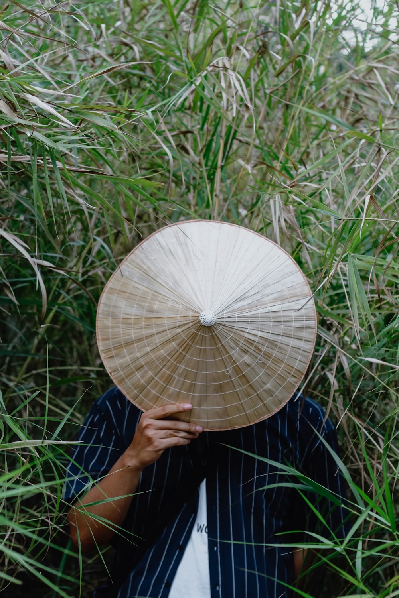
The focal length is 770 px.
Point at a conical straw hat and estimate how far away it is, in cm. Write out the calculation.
Pixel: (207, 324)
Edge pixels: (100, 301), (313, 347)
Apparent size = sqrt((313 - 100)**2 + (347 - 301)**2) = 218 px
Real size ~ 40.0 cm
Depth = focal length * real size / apparent size = 770 * 40.0 / 218 = 141.3 cm
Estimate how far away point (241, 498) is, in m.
1.551
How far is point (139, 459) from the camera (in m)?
1.448
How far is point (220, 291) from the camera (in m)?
1.394
